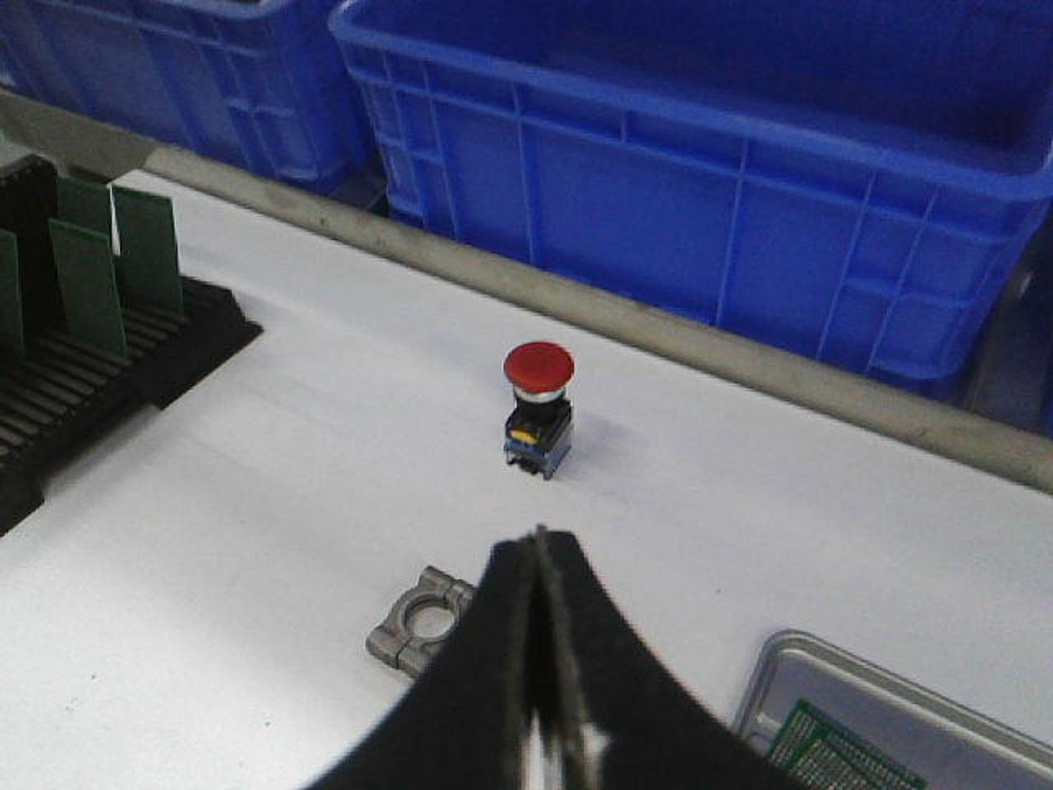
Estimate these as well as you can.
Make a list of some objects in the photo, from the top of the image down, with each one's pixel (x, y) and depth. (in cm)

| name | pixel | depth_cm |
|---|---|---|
| blue plastic bin | [264, 88] | 59.0 |
| blue plastic bin | [854, 185] | 40.7 |
| red push button | [540, 366] | 43.9 |
| gray metal bracket | [394, 642] | 39.3 |
| gray plastic tray | [943, 741] | 36.4 |
| green circuit board | [815, 749] | 36.2 |

